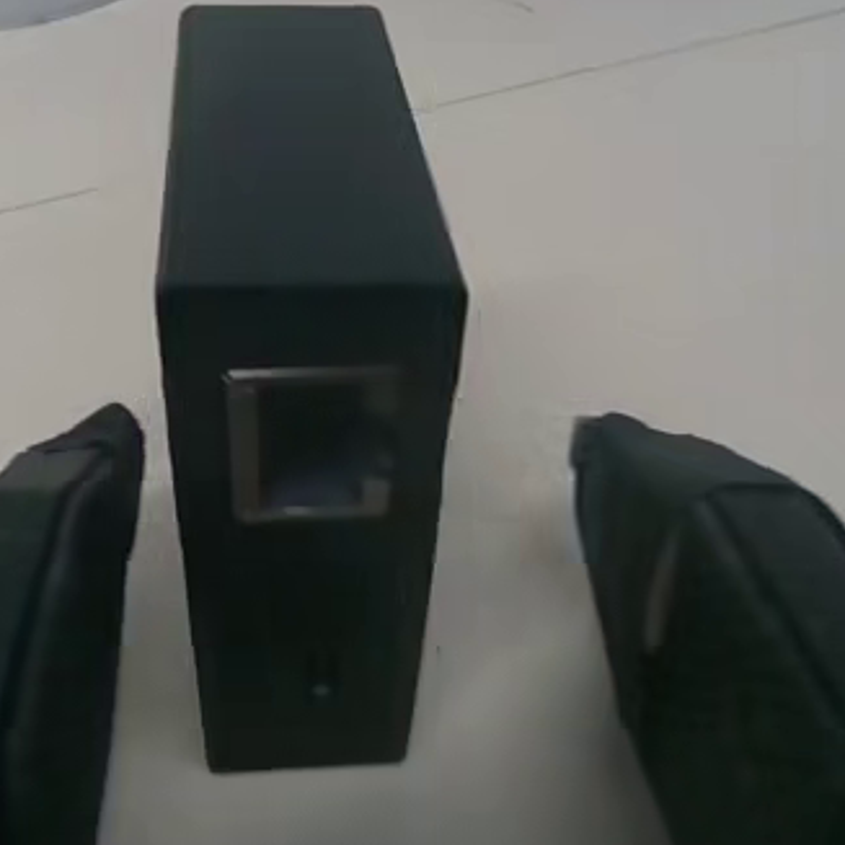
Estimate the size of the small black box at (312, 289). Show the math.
Physical size: about 7.7 cm
Opposite edges: (312, 9), (312, 763)
Size in pixels = 763 - 9 = 754 px
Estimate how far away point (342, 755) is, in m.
0.093
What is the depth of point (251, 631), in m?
0.084
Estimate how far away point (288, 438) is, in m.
0.077
